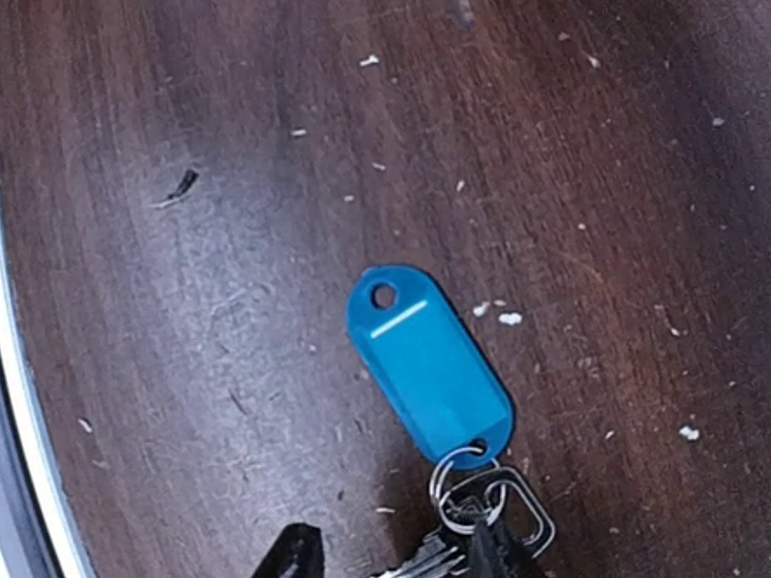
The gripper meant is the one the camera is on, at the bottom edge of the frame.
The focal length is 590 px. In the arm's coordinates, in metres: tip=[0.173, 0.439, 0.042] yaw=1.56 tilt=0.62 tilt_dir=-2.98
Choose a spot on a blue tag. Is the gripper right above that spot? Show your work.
Blue tag: pixel (431, 368)
Spot straight below the gripper: (411, 507)
Gap right in the image ≈ 0.005 m
Gap up in the image ≈ 0.032 m
Image right, in the arm's axes = (cos(yaw), sin(yaw)) = (cos(1.56), sin(1.56)) = (0.011, 1.000)
Image up, in the arm's axes = (-sin(yaw), cos(yaw)) = (-1.000, 0.011)
Move = gap right × image right + gap up × image up = 0.005 × (0.011, 1.000) + 0.032 × (-1.000, 0.011) = (-0.032, 0.005) m
Target = tip + move = (0.173, 0.439) + (-0.032, 0.005) = (0.141, 0.444) m
Distance to move = √((-0.032)² + 0.005²) = 0.032 m
Lined up (within 0.02 m)? 0.032 ≥ 0.02, so no
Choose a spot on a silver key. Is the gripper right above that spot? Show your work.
Silver key: pixel (441, 554)
Spot straight below the gripper: (411, 507)
Gap right in the image ≈ 0.007 m
Gap up in the image ≈ -0.011 m
Image right, in the arm's axes = (cos(yaw), sin(yaw)) = (cos(1.56), sin(1.56)) = (0.011, 1.000)
Image up, in the arm's axes = (-sin(yaw), cos(yaw)) = (-1.000, 0.011)
Move = gap right × image right + gap up × image up = 0.007 × (0.011, 1.000) + (-0.011) × (-1.000, 0.011) = (0.011, 0.007) m
Target = tip + move = (0.173, 0.439) + (0.011, 0.007) = (0.184, 0.446) m
Distance to move = √(0.011² + 0.007²) = 0.013 m
Lined up (within 0.02 m)? 0.013 < 0.02, so yes
